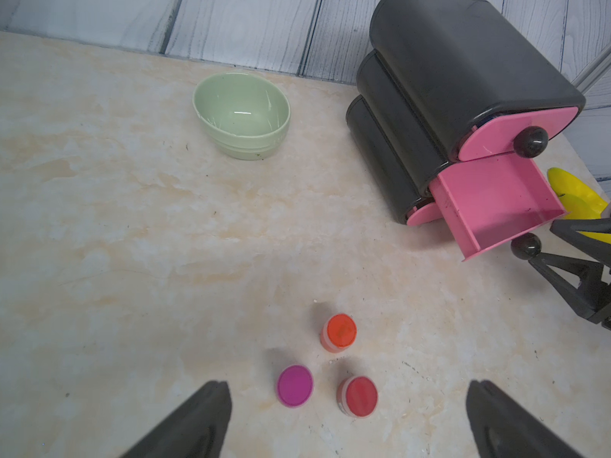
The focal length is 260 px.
how should the end effector move to reach the red can located at [356, 390], relative to itself
A: 1.5 centimetres right, 12.8 centimetres up, 8.7 centimetres forward B: 1.5 centimetres right, 12.8 centimetres down, 8.7 centimetres forward
-> B
How far would the fingers have to move in a straight line to touch the orange can located at [338, 333]?
A: 8.8 centimetres B: 2.8 centimetres C: 15.8 centimetres D: 4.9 centimetres
-> C
